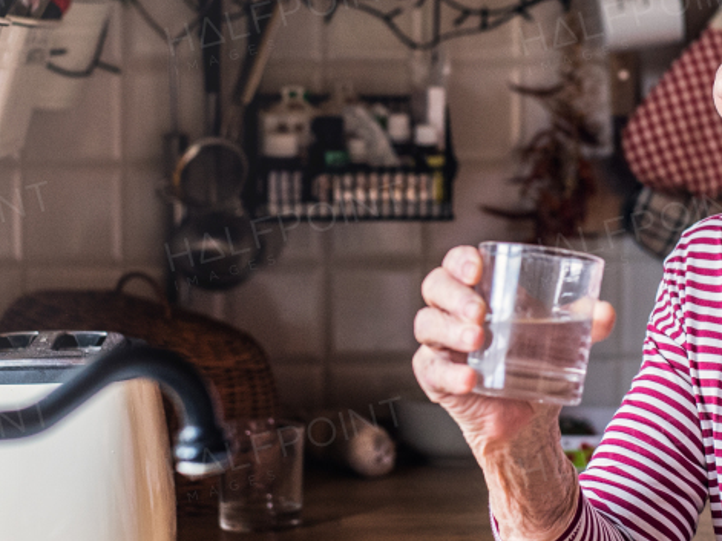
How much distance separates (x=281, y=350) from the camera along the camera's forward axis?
2.07 m

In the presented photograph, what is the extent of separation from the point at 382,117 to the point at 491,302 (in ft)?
3.07

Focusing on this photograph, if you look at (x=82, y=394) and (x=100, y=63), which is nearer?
(x=82, y=394)

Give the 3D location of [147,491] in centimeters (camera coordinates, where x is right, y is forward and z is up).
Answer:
(-17, 132, -18)

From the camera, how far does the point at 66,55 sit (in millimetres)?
1872

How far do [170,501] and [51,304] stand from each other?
60cm

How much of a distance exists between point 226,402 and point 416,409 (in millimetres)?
261

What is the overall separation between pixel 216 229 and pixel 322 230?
15cm

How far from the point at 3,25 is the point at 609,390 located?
0.97 meters

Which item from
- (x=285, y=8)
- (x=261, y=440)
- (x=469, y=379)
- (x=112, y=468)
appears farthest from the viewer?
(x=285, y=8)

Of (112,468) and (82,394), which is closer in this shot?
(82,394)

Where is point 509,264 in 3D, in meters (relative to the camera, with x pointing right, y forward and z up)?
(0.10, 1.03, 0.00)

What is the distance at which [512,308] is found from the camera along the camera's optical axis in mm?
1037

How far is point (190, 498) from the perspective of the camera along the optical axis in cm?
176

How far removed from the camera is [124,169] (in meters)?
2.03

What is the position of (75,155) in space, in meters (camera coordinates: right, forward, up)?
(-0.36, 2.03, 0.15)

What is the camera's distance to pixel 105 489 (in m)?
1.30

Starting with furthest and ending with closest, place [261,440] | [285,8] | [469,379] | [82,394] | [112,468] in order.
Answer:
[285,8]
[261,440]
[112,468]
[469,379]
[82,394]

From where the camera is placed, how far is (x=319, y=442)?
79.2 inches

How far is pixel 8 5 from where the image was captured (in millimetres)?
1498

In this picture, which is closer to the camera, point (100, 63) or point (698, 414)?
point (698, 414)

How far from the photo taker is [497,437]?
115cm

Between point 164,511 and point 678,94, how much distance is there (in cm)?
91
